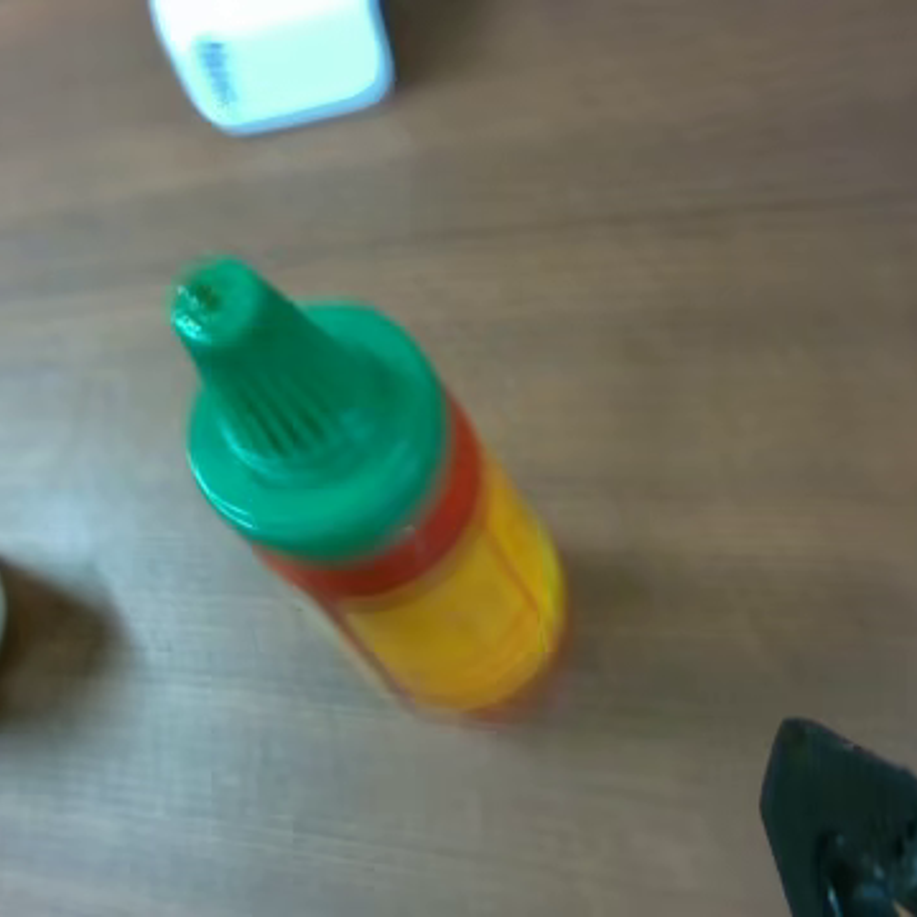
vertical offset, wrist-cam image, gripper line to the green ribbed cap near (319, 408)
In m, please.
0.026 m up
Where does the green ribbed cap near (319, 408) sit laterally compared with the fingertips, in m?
0.007 m left
